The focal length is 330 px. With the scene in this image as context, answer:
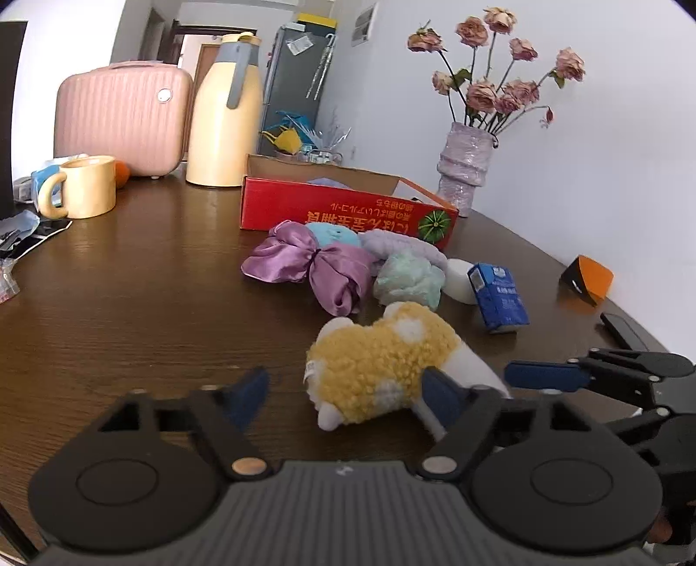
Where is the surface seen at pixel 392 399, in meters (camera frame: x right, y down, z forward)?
(0.025, 0.058, 0.169)

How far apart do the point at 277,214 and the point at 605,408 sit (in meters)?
0.450

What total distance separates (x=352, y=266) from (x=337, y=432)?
144mm

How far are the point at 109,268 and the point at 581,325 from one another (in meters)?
0.611

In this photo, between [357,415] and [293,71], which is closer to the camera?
[357,415]

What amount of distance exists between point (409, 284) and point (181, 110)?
55.3cm

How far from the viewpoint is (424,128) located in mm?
1324

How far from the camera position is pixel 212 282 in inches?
11.40

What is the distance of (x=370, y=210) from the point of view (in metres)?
0.443

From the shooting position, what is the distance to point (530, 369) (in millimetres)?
183

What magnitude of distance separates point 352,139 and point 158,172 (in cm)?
176.4

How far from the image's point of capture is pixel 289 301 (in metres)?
0.291

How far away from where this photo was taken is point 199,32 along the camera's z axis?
3131mm

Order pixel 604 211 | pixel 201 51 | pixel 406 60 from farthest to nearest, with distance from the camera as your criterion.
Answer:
pixel 201 51 > pixel 406 60 > pixel 604 211

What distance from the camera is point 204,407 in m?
0.081

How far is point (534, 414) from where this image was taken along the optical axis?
7.1 centimetres

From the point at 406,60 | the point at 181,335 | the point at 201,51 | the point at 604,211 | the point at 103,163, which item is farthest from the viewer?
the point at 201,51

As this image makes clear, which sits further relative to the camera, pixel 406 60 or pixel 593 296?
pixel 406 60

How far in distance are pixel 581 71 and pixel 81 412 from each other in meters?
0.942

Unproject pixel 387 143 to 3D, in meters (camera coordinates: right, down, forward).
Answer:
(0.229, -0.804, 1.635)

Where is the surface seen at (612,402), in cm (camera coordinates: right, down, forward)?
(28.4, 11.9, 24.3)

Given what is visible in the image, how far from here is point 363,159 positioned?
6.247 feet

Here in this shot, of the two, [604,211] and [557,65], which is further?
[604,211]
